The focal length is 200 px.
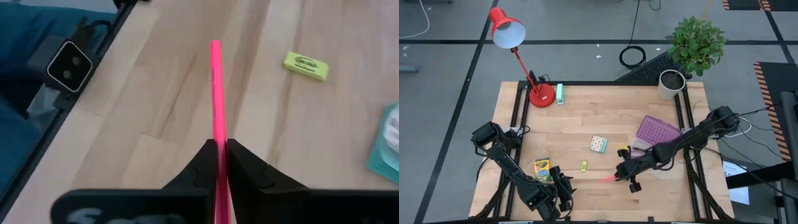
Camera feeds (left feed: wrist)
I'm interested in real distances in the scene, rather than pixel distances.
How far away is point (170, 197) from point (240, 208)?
0.168ft

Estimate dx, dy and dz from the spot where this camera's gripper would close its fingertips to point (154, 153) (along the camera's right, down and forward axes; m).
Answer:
(-0.058, 0.023, 0.097)

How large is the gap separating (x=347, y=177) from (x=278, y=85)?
11.2cm

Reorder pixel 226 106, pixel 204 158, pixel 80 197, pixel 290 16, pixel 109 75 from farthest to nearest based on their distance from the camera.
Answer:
pixel 290 16 > pixel 109 75 > pixel 226 106 > pixel 204 158 > pixel 80 197

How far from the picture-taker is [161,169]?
20.0 centimetres

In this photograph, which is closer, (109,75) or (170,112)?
(170,112)

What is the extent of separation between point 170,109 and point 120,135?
6.1cm

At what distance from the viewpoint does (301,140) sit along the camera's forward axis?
20.3cm

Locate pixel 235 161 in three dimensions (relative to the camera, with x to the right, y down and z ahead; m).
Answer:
(0.014, 0.019, 0.080)

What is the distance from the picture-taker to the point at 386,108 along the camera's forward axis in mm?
211

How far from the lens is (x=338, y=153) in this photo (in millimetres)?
196

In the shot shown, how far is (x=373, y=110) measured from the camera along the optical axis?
211 millimetres

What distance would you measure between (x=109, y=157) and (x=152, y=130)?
0.051m

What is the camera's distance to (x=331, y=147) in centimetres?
19.9

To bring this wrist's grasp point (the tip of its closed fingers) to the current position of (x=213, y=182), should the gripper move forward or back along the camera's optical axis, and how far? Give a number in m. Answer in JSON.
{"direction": "back", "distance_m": 0.047}

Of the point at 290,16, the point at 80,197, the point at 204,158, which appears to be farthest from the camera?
the point at 290,16

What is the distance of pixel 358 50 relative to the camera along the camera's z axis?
241 millimetres

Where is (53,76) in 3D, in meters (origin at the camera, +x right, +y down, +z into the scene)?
(-0.148, -0.037, 0.199)

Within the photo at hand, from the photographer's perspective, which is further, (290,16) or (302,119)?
(290,16)

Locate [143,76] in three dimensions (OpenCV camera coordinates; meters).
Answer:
(-0.070, -0.045, 0.243)

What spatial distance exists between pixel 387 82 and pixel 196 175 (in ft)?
0.876

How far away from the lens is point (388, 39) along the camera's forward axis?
244mm

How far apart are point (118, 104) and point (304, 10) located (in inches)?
10.66

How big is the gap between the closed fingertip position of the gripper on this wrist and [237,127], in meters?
0.107

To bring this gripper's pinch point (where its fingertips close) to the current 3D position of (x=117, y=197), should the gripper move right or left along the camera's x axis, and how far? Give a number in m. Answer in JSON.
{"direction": "left", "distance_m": 0.025}

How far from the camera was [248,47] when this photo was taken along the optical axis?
0.251 meters

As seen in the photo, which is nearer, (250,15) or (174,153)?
(174,153)
